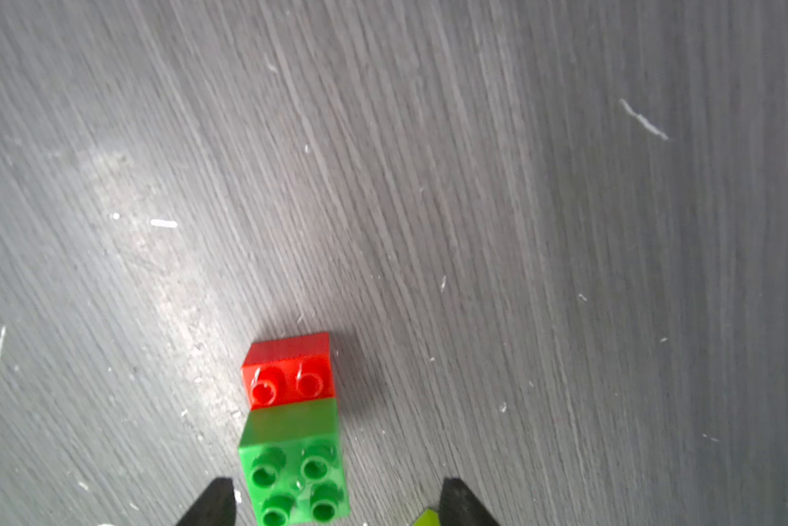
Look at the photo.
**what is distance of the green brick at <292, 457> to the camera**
~112 millimetres

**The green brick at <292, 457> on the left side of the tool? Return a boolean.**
true

